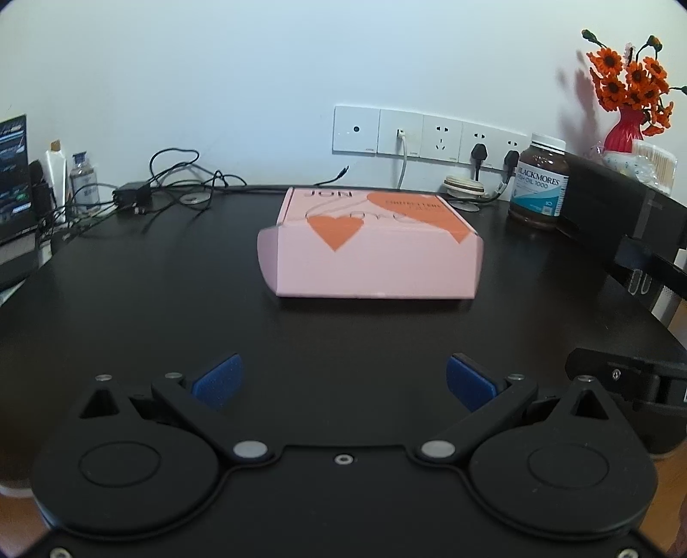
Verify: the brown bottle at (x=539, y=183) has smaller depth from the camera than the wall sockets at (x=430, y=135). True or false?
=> true
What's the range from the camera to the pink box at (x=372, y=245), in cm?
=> ~26.1 centimetres
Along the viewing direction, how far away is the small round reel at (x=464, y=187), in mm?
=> ~566 millimetres
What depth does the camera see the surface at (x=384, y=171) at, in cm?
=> ~61.2 centimetres
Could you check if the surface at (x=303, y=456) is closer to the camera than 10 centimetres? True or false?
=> true
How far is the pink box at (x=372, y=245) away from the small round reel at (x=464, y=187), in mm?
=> ~397 millimetres
